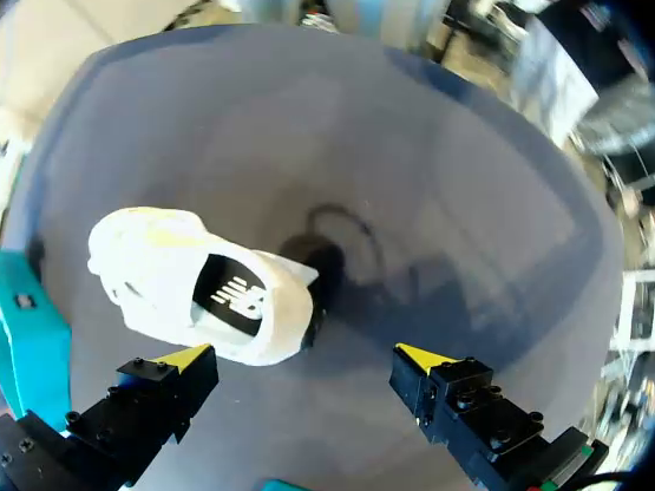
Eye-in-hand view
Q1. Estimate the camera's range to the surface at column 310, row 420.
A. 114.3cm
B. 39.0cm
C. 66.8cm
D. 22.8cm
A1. D

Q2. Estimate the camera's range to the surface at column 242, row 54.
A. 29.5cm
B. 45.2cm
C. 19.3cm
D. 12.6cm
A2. A

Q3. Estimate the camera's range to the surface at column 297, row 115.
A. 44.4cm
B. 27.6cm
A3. B

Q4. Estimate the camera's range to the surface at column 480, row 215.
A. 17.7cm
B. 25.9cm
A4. B

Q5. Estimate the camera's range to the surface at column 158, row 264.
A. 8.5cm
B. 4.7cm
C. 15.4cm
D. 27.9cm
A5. C

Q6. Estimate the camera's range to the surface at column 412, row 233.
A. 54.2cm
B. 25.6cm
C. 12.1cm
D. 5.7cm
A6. B

